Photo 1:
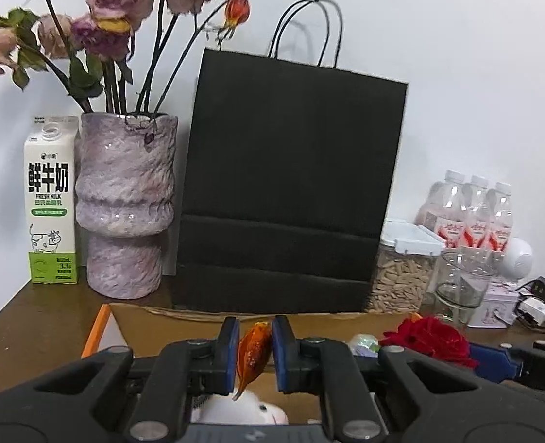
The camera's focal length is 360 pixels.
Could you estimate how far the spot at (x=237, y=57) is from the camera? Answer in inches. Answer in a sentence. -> From the lens, the spot at (x=237, y=57) is about 15.5 inches away.
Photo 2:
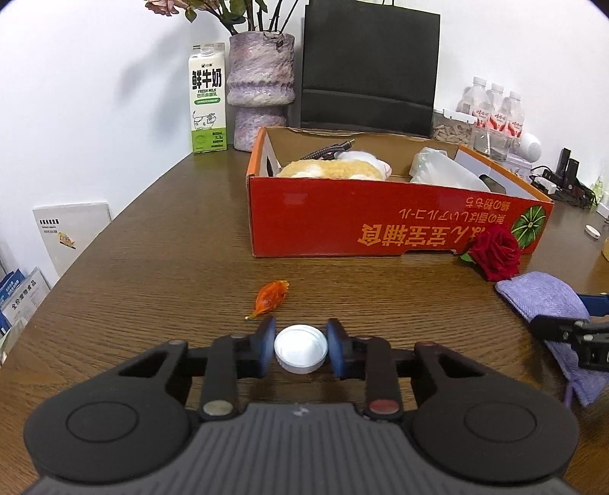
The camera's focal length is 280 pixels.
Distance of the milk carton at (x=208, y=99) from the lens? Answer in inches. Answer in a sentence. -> Measured from the camera, the milk carton at (x=208, y=99) is 18.8 inches away.
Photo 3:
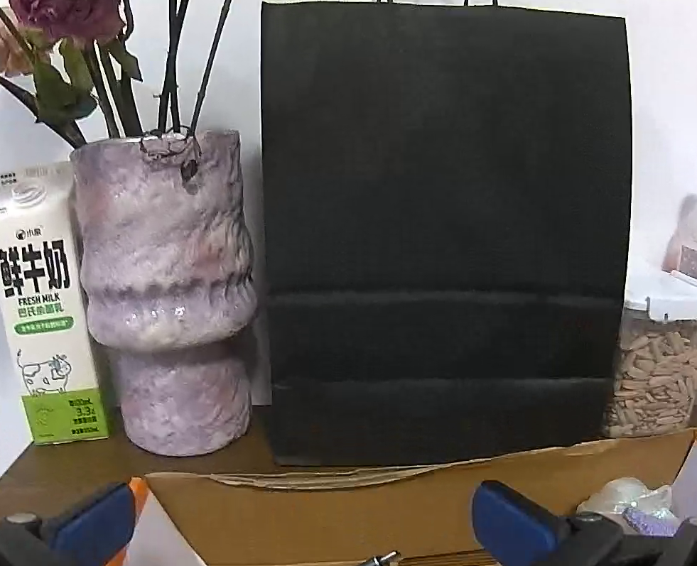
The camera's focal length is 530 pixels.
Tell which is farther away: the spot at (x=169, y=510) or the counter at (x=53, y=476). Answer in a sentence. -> Comparing how far the spot at (x=169, y=510) and the counter at (x=53, y=476) are from the camera, the farther is the counter at (x=53, y=476).
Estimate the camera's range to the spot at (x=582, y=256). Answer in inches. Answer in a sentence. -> In this image, the depth of the spot at (x=582, y=256) is roughly 13.6 inches.
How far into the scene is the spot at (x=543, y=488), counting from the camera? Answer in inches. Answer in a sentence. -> The depth of the spot at (x=543, y=488) is 10.4 inches.
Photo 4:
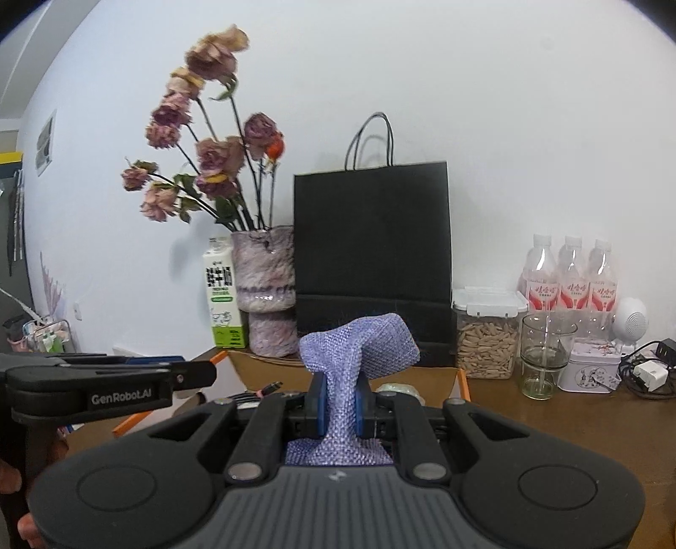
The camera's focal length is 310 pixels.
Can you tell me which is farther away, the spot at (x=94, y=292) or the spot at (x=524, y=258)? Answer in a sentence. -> Between the spot at (x=94, y=292) and the spot at (x=524, y=258), the greater distance from the camera belongs to the spot at (x=94, y=292).
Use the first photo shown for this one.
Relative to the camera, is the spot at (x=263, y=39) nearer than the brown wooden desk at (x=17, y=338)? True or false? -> false
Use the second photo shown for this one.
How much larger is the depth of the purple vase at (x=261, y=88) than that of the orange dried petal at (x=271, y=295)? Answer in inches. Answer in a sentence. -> From the camera, the purple vase at (x=261, y=88) is more distant than the orange dried petal at (x=271, y=295) by 10.2 inches.
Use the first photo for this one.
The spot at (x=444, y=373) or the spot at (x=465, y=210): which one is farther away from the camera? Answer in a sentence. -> Of the spot at (x=444, y=373) and the spot at (x=465, y=210), the one sitting further away is the spot at (x=465, y=210).
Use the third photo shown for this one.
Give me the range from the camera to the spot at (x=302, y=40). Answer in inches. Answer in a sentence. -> Judging by eye, the spot at (x=302, y=40) is 12.7 inches from the camera.
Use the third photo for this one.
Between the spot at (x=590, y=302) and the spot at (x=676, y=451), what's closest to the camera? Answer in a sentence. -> Comparing the spot at (x=590, y=302) and the spot at (x=676, y=451), the smaller distance from the camera belongs to the spot at (x=676, y=451).
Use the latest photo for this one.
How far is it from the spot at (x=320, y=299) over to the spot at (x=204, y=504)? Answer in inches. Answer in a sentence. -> In the real scene, the spot at (x=320, y=299) and the spot at (x=204, y=504) are separated by 18.7 inches, point to point.
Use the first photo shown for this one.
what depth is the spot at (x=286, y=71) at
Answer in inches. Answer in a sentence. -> The range from the camera to the spot at (x=286, y=71) is 15.9 inches.
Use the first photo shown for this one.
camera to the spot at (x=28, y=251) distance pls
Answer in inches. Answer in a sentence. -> The distance between the camera and the spot at (x=28, y=251) comes out to 16.7 inches.
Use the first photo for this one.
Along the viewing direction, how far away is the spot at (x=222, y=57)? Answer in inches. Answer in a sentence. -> From the lens, the spot at (x=222, y=57) is about 15.4 inches away.
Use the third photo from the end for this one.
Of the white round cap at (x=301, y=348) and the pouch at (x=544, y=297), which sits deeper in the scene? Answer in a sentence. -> Out of the white round cap at (x=301, y=348) and the pouch at (x=544, y=297), the one further from the camera is the pouch.
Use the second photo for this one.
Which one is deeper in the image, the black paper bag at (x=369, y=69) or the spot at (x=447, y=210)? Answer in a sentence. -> Between the spot at (x=447, y=210) and the black paper bag at (x=369, y=69), the more distant from the lens is the black paper bag at (x=369, y=69).
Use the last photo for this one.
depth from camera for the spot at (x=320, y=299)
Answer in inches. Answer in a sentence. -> Looking through the camera, the spot at (x=320, y=299) is about 20.3 inches away.
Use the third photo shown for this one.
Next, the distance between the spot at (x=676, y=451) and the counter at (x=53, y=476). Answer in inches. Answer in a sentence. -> The straight-line distance between the spot at (x=676, y=451) and the counter at (x=53, y=476) is 17.6 inches.
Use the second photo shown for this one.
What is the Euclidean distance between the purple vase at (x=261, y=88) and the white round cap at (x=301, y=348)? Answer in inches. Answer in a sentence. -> Taking depth into account, the purple vase at (x=261, y=88) and the white round cap at (x=301, y=348) are 18.4 inches apart.
